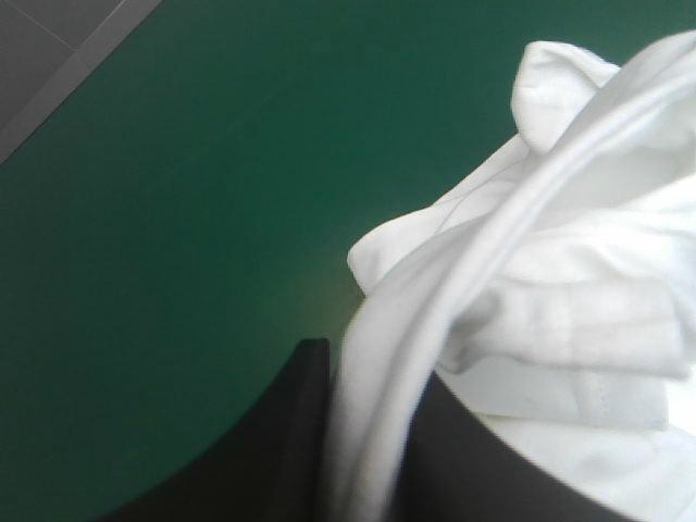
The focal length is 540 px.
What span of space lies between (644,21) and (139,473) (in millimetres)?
366

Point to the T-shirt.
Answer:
(435,327)

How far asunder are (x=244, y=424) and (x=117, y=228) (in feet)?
1.14

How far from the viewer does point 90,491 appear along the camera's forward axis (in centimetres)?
32.0

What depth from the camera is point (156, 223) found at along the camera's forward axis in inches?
14.93

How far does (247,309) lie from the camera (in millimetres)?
318

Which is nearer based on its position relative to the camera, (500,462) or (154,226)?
(500,462)

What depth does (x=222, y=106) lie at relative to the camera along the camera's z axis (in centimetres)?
39.4

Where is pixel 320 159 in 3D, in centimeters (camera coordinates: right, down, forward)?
(-1.7, -4.8, 33.5)

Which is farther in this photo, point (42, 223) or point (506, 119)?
point (42, 223)

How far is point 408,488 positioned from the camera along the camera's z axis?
7.8 centimetres

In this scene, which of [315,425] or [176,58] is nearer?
[315,425]

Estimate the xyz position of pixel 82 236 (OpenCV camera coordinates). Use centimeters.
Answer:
(-20.1, 0.1, 41.0)

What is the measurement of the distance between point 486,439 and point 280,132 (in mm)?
305

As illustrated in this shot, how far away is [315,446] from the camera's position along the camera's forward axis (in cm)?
8.7

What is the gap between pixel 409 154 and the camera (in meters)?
0.31

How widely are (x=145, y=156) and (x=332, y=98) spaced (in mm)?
160

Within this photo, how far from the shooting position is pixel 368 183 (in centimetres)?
31.3
